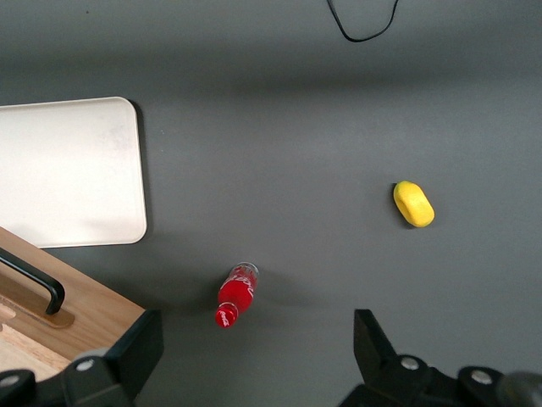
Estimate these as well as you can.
Report the depth value at point (x=282, y=371). [cm] Tell me briefly.
Answer:
Point (x=282, y=371) lies at roughly 62.8 centimetres from the camera.
Camera distance of point (x=135, y=124)? [cm] Tell me briefly.
Answer:
The distance from the camera to point (x=135, y=124) is 59.8 centimetres.
What's the range from the camera to point (x=482, y=330)? [cm] Use a full sentence.
Answer:
From the viewpoint of this photo, point (x=482, y=330) is 60.4 centimetres away.
Point (x=517, y=76) is how far from the camera? [cm] Tell me briefly.
Answer:
The photo places point (x=517, y=76) at a depth of 56.5 centimetres.
Find the distance between point (x=112, y=192) and the camera. [cm] Tell me briefly.
Answer:
The photo places point (x=112, y=192) at a depth of 61.3 centimetres.
Along the viewing direction, how far away is point (x=507, y=388)? [cm] Tell me briefly.
Answer:
Measured from the camera, point (x=507, y=388) is 9.2 centimetres away.
what depth is point (x=233, y=332) at
[cm] Tell me briefly.
Answer:
The camera depth at point (x=233, y=332) is 62.6 centimetres.
